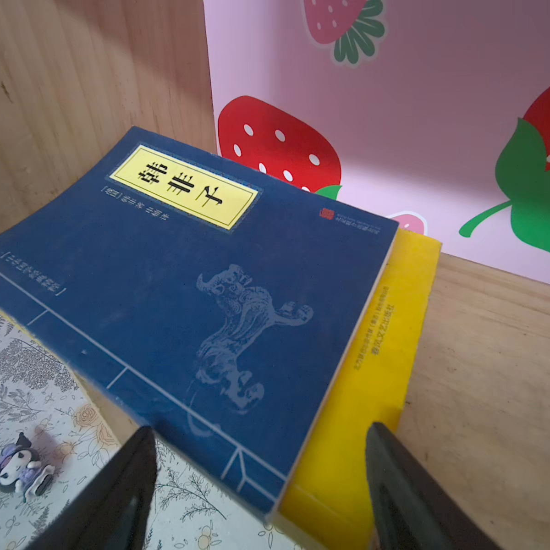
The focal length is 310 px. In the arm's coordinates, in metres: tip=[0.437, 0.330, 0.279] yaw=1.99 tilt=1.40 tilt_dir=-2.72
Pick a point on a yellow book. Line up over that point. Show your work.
Yellow book: at (325, 505)
Where the gripper would land: (257, 444)
Offset right in the picture ≈ 0.018 m
Offset up in the picture ≈ -0.013 m
Picture right, in the arm's axes = (cos(yaw), sin(yaw)) = (cos(1.99), sin(1.99)) = (-0.407, 0.913)
Picture up, in the arm's axes = (-sin(yaw), cos(yaw)) = (-0.913, -0.407)
Move = offset right × picture right + offset up × picture up = 0.018 × (-0.407, 0.913) + (-0.013) × (-0.913, -0.407) = (0.005, 0.022) m
Target = tip + move = (0.437, 0.330) + (0.005, 0.022) = (0.442, 0.352) m
Distance to move = √(0.005² + 0.022²) = 0.023 m
Lined up before the move (within 0.02 m)? 0.023 ≥ 0.02, so no
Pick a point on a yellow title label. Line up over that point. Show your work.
Yellow title label: at (211, 197)
Where the gripper would land: (257, 444)
Offset right in the picture ≈ -0.025 m
Offset up in the picture ≈ 0.113 m
Picture right, in the arm's axes = (cos(yaw), sin(yaw)) = (cos(1.99), sin(1.99)) = (-0.407, 0.913)
Picture up, in the arm's axes = (-sin(yaw), cos(yaw)) = (-0.913, -0.407)
Move = offset right × picture right + offset up × picture up = -0.025 × (-0.407, 0.913) + 0.113 × (-0.913, -0.407) = (-0.093, -0.069) m
Target = tip + move = (0.437, 0.330) + (-0.093, -0.069) = (0.344, 0.261) m
Distance to move = √((-0.093)² + (-0.069)²) = 0.116 m
Lined up before the move (within 0.02 m)? 0.116 ≥ 0.02, so no
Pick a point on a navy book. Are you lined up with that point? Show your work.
Navy book: at (190, 277)
Where the gripper would land: (257, 444)
Offset right in the picture ≈ -0.030 m
Offset up in the picture ≈ 0.063 m
Picture right, in the arm's axes = (cos(yaw), sin(yaw)) = (cos(1.99), sin(1.99)) = (-0.407, 0.913)
Picture up, in the arm's axes = (-sin(yaw), cos(yaw)) = (-0.913, -0.407)
Move = offset right × picture right + offset up × picture up = -0.030 × (-0.407, 0.913) + 0.063 × (-0.913, -0.407) = (-0.045, -0.053) m
Target = tip + move = (0.437, 0.330) + (-0.045, -0.053) = (0.392, 0.277) m
Distance to move = √((-0.045)² + (-0.053)²) = 0.070 m
Lined up (within 0.02 m)? 0.070 ≥ 0.02, so no
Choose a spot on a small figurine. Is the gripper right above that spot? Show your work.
Small figurine: at (16, 474)
Where the gripper would land: (257, 444)
Offset right in the picture ≈ -0.237 m
Offset up in the picture ≈ 0.085 m (as if seen from straight overhead; perspective puts the point's pixel below the landing spot)
Picture right, in the arm's axes = (cos(yaw), sin(yaw)) = (cos(1.99), sin(1.99)) = (-0.407, 0.913)
Picture up, in the arm's axes = (-sin(yaw), cos(yaw)) = (-0.913, -0.407)
Move = offset right × picture right + offset up × picture up = -0.237 × (-0.407, 0.913) + 0.085 × (-0.913, -0.407) = (0.019, -0.251) m
Target = tip + move = (0.437, 0.330) + (0.019, -0.251) = (0.456, 0.079) m
Distance to move = √(0.019² + (-0.251)²) = 0.252 m
Lined up (within 0.02 m)? 0.252 ≥ 0.02, so no
